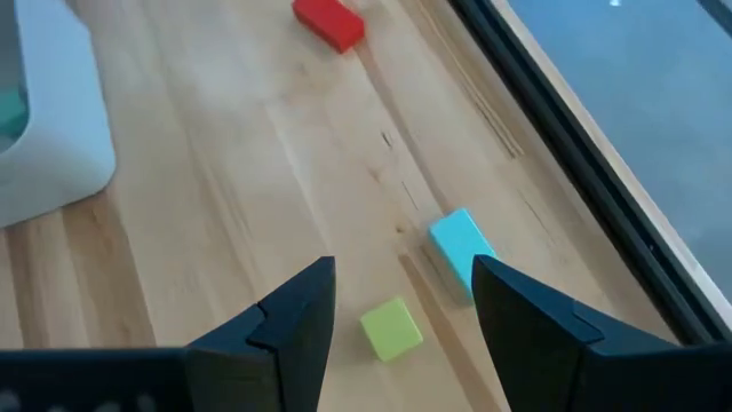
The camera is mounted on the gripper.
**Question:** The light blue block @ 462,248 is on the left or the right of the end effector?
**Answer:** Right, as far as I can tell.

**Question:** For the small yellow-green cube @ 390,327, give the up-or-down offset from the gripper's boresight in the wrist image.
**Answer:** Shift 4 in down to line up.

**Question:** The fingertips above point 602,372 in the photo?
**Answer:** Yes.

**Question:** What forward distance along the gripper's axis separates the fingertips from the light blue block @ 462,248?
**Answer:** Looks like 5 in.

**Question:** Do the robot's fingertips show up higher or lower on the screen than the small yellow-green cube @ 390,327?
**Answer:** The robot's fingertips are higher in the photo.

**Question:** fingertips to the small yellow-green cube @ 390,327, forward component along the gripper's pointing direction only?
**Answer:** 4 in in the pointing direction.

